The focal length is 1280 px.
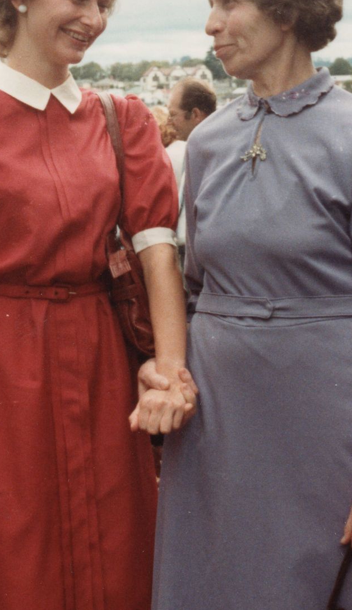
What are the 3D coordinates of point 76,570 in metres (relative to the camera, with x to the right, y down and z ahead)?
(-0.22, 0.59, 2.83)

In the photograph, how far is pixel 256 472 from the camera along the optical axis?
2.60 m

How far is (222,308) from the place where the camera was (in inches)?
106

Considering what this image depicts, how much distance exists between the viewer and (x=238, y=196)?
264 centimetres

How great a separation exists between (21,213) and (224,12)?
23.4 inches

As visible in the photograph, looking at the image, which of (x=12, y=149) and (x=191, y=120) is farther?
(x=191, y=120)

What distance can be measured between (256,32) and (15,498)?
1116 mm

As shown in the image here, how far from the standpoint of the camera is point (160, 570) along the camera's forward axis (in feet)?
8.99

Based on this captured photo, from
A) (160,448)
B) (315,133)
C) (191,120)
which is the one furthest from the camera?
(191,120)

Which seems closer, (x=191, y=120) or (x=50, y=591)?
(x=50, y=591)

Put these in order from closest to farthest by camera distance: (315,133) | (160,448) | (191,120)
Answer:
(315,133) < (160,448) < (191,120)

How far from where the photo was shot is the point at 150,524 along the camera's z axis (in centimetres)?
296

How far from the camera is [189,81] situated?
23.9ft

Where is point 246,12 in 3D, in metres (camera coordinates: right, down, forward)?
(0.14, -0.59, 2.65)

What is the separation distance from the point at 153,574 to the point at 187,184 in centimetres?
87

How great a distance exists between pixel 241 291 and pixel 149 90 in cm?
118

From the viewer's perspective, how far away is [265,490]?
2600 millimetres

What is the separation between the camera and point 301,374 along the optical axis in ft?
8.43

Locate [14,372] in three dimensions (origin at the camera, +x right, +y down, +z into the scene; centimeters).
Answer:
(-35, 15, 279)

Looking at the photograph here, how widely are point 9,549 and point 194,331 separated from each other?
2.06ft

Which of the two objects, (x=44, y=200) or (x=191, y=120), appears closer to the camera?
(x=44, y=200)

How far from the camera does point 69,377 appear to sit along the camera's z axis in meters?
2.81

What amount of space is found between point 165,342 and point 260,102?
0.55 metres
